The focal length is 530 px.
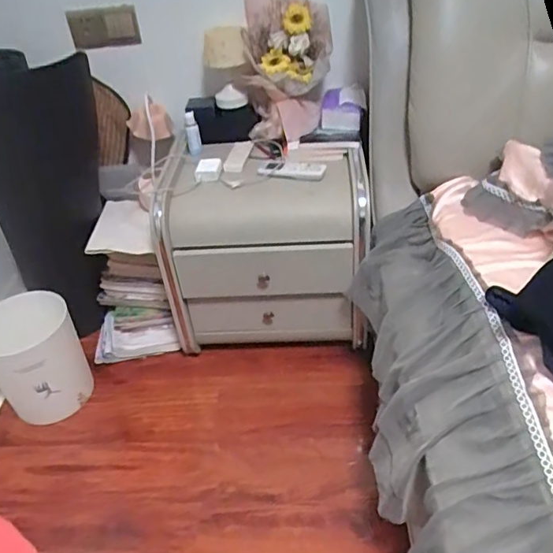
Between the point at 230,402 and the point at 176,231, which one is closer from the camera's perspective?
the point at 176,231

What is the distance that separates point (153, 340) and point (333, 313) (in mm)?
483

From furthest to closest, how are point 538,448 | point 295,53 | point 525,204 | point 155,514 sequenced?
point 295,53, point 155,514, point 525,204, point 538,448

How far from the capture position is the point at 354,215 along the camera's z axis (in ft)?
3.67

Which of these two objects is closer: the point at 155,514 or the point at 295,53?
the point at 155,514

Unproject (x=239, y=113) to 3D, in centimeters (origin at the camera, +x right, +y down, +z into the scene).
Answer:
(-8.9, -39.6, 127.1)

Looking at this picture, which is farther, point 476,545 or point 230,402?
point 230,402

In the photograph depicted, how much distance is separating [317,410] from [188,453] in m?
0.31

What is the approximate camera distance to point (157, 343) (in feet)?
4.53

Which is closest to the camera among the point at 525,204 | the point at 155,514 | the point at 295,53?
the point at 525,204

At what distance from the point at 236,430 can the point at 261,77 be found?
0.81 m

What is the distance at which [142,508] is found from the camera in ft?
3.60

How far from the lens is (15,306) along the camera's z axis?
3.981 ft

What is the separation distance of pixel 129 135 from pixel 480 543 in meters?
1.16

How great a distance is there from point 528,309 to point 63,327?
3.020 ft

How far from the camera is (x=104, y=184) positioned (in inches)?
56.07

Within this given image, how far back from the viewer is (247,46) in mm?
1188

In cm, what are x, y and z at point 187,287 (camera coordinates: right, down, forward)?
(-20.4, 2.6, 121.8)

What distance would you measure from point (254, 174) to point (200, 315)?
0.36 metres

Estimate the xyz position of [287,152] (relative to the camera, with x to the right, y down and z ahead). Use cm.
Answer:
(2.5, -29.0, 123.2)

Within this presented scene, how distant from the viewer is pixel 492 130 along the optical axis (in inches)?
42.29

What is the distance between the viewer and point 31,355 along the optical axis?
1137 millimetres

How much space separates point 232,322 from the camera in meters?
1.27
